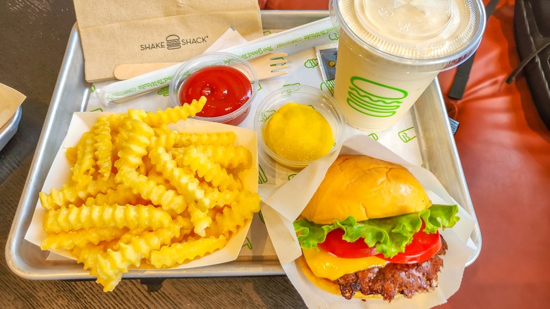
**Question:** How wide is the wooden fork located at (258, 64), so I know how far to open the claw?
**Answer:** 2.8 centimetres

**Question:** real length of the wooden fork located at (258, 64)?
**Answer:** 15.0 centimetres

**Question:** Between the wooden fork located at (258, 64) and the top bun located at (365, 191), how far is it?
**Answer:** 16.8 centimetres

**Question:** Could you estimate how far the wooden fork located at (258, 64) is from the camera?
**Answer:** 40.4 centimetres

